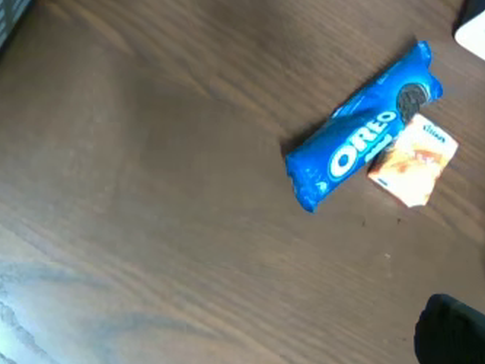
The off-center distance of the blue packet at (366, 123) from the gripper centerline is 0.154 m right.
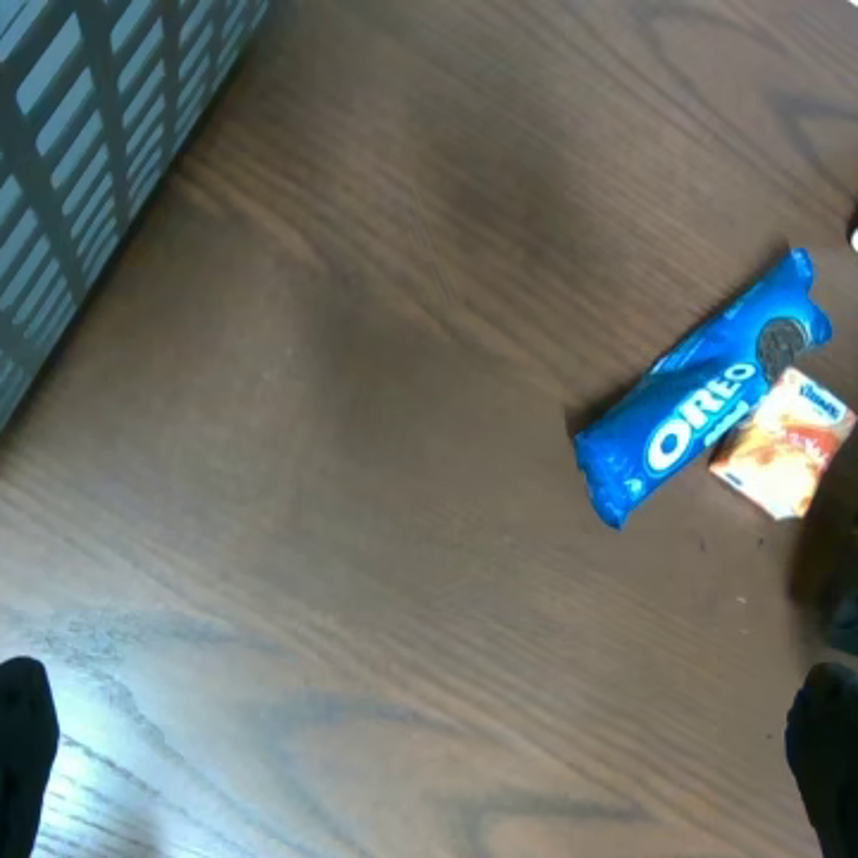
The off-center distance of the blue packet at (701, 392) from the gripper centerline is 0.151 m right.
